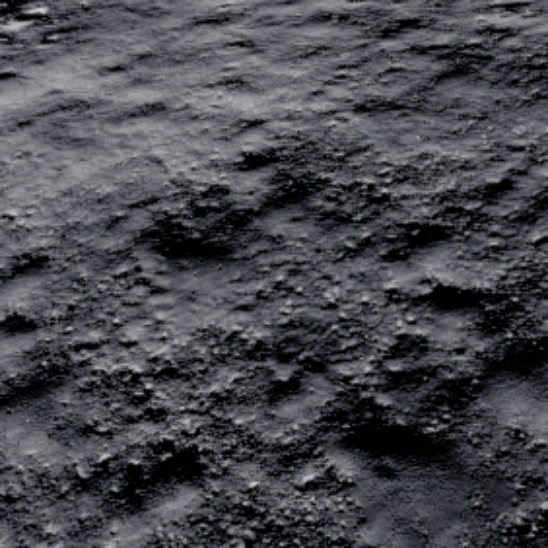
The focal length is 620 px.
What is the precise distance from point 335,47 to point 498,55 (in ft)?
10.9

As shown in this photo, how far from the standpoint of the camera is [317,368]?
772cm

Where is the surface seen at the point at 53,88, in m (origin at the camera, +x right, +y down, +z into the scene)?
(-4.60, -4.00, 13.36)

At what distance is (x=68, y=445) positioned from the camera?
7.91 meters

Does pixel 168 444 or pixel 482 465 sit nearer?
pixel 482 465

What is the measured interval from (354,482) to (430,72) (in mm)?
7268

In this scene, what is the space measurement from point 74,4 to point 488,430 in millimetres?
15124

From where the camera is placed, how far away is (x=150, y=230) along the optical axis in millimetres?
9781

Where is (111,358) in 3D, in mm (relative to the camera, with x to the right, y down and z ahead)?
(-1981, 973, 8521)

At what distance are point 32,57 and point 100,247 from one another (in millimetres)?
7311

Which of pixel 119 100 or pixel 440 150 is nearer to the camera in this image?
pixel 440 150

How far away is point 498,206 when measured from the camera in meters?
8.43

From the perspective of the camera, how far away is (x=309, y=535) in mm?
6697

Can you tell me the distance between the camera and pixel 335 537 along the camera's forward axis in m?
6.63

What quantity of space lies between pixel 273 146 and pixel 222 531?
5853mm

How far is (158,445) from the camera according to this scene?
7.64 m

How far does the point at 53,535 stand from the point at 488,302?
5370 millimetres

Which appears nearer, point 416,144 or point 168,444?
point 168,444

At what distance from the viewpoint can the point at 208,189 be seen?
10.1 meters

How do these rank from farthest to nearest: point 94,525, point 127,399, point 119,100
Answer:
point 119,100, point 127,399, point 94,525

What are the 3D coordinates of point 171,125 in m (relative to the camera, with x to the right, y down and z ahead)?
(-1.84, -2.79, 11.48)

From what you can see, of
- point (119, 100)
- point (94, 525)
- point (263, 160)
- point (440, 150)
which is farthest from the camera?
point (119, 100)

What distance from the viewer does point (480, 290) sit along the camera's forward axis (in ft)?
25.4
